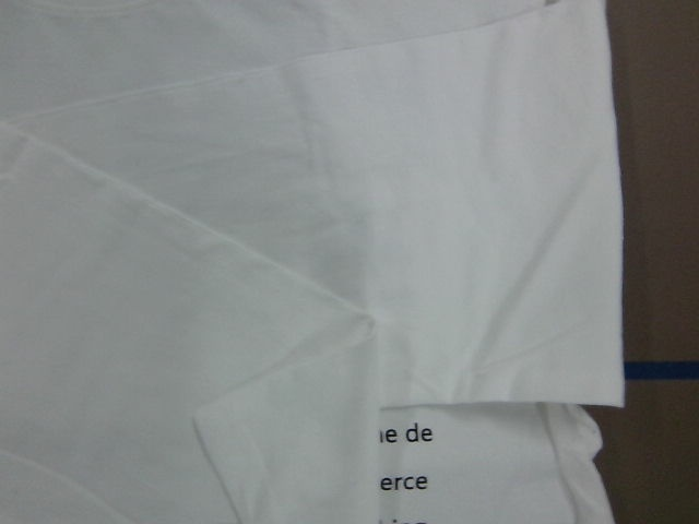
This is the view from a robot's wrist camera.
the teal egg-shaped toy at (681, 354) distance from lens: teal egg-shaped toy not visible
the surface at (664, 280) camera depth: 0.279 m
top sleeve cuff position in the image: (284, 438)
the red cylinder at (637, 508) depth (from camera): no red cylinder in this image
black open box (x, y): not in the image
